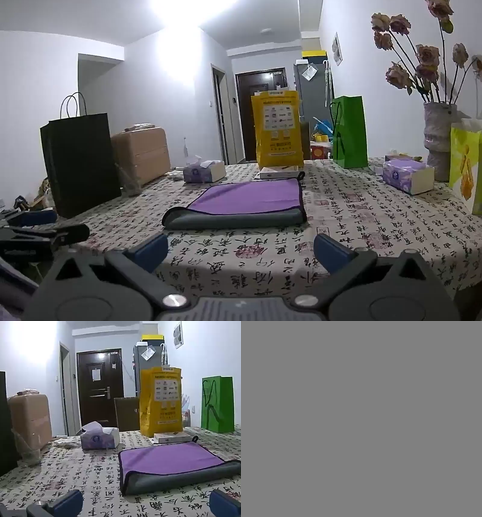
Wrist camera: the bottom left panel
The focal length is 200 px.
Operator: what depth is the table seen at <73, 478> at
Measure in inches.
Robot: 19.3 in.
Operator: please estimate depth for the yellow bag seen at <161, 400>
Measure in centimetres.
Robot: 83.8 cm.
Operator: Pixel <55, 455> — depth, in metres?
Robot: 0.710 m.
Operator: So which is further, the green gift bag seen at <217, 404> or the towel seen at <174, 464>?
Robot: The green gift bag.
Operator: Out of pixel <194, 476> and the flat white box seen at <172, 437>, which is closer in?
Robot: Pixel <194, 476>.
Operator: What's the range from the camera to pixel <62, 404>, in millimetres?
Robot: 3944 mm.
